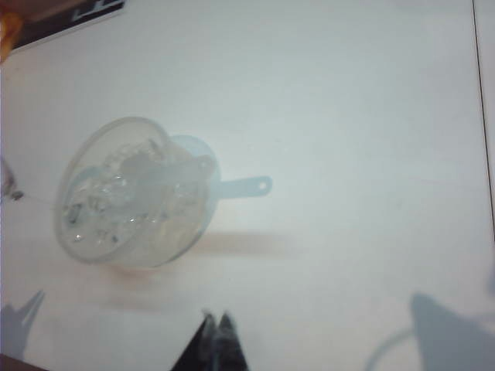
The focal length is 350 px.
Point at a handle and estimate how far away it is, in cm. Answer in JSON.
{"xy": [245, 188], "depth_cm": 36.7}
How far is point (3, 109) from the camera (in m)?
0.700
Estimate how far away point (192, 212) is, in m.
0.366
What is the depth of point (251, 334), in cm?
31.0
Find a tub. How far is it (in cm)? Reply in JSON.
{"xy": [131, 194], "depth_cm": 34.8}
